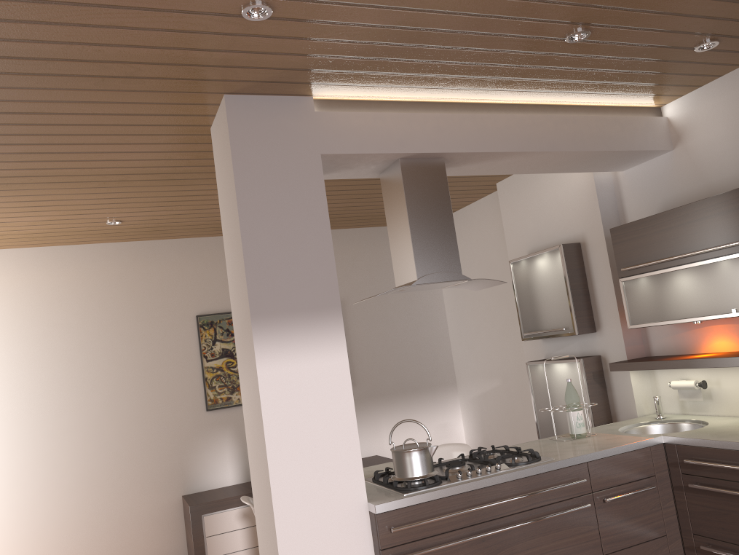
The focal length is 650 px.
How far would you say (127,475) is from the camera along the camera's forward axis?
506 centimetres

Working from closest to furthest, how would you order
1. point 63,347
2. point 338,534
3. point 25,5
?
point 25,5 < point 338,534 < point 63,347

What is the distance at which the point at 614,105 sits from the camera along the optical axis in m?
3.63

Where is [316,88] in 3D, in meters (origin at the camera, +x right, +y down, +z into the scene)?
(-0.23, -0.83, 2.84)

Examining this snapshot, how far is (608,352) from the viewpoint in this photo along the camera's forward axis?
4.14m

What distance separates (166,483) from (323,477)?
9.80 feet

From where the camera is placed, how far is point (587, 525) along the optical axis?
3016mm

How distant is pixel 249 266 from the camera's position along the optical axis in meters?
2.69

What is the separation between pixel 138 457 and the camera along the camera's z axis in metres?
5.11

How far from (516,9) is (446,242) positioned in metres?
1.13

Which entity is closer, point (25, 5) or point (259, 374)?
point (25, 5)

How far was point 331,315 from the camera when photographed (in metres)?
2.79

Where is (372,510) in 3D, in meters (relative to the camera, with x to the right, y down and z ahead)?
(0.01, 0.96, 2.68)

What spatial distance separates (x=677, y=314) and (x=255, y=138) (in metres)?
2.35

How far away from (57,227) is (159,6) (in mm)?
3005

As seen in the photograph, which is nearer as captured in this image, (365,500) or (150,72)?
(150,72)

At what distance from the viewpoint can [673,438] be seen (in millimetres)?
3200

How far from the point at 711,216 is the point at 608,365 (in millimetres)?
1309

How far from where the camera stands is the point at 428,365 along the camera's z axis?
20.3 feet

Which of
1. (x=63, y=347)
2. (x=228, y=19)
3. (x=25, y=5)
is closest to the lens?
(x=25, y=5)

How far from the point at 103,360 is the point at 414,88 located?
11.5ft

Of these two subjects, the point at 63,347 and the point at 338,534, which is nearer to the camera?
the point at 338,534

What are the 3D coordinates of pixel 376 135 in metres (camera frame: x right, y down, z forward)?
(0.03, -0.66, 3.01)
